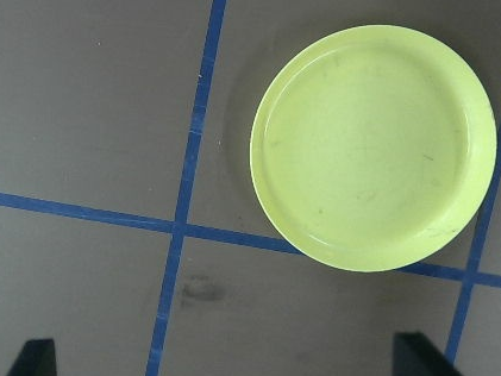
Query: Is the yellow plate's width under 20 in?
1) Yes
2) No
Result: 1
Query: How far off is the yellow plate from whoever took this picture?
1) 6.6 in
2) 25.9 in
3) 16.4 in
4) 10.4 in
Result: 3
